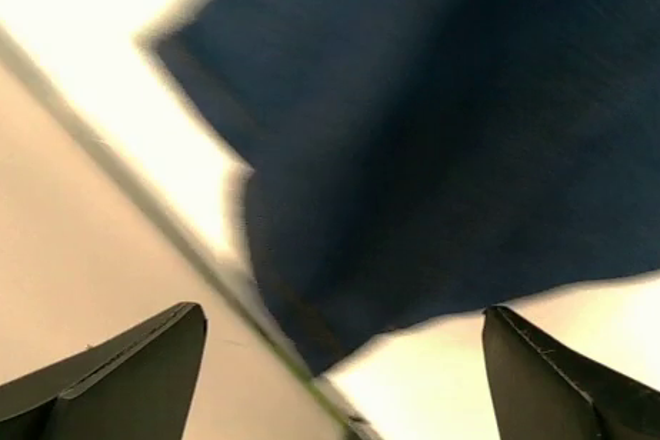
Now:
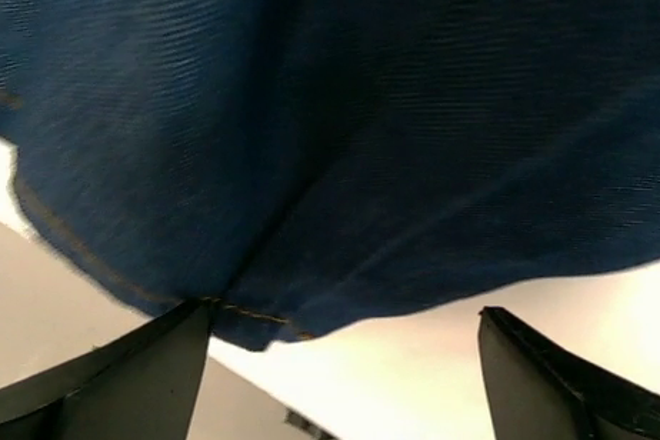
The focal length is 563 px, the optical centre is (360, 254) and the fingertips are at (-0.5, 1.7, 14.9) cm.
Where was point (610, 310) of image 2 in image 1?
[618, 328]
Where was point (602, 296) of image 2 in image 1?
[612, 314]
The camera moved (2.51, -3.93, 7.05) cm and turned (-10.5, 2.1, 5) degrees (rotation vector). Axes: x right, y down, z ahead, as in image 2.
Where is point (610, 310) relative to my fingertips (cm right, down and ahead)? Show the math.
Same point in image 1: (618, 328)
Lens distortion: small
With the camera's turn undone = (618, 328) rotated by (10.5, -2.1, -5) degrees = (593, 203)
Parallax in y = 203 - 310 = -107 px
Pixels from centre = 203 - 254 = -51 px
Depth = (focal length * move down - pixels from centre * move ahead) / parallax = (563 * (-3.93) - (-51) * 7.05) / (-107) = (-2212.59 - (-359.55)) / (-107) = -1853.04 / (-107) = 17.3 cm
Right of the camera = (x - centre x) * depth / focal length = (610 - 360) * 17.3 / 563 = 7.7 cm
Down from the camera = (y - centre y) * depth / focal length = (310 - 254) * 17.3 / 563 = 1.7 cm
Offset = (right, down, depth) - fingertips = (7.7, 1.7, 17.3) - (-0.5, 1.7, 14.9) = (8.2, 0.0, 2.4) cm
Is that point where the fingertips would close? no
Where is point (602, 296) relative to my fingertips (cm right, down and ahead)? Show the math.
Same point in image 1: (612, 314)
Lens distortion: small
With the camera's turn undone = (612, 314) rotated by (10.5, -2.1, -5) degrees = (588, 190)
Parallax in y = 190 - 296 = -106 px
Pixels from centre = 190 - 254 = -64 px
Depth = (focal length * move down - pixels from centre * move ahead) / parallax = (563 * (-3.93) - (-64) * 7.05) / (-106) = (-2212.59 - (-451.2)) / (-106) = -1761.39 / (-106) = 16.6 cm
Right of the camera = (x - centre x) * depth / focal length = (602 - 360) * 16.6 / 563 = 7.1 cm
Down from the camera = (y - centre y) * depth / focal length = (296 - 254) * 16.6 / 563 = 1.2 cm
Offset = (right, down, depth) - fingertips = (7.1, 1.2, 16.6) - (-0.5, 1.7, 14.9) = (7.6, -0.5, 1.7) cm
Is that point where the fingertips would close? no
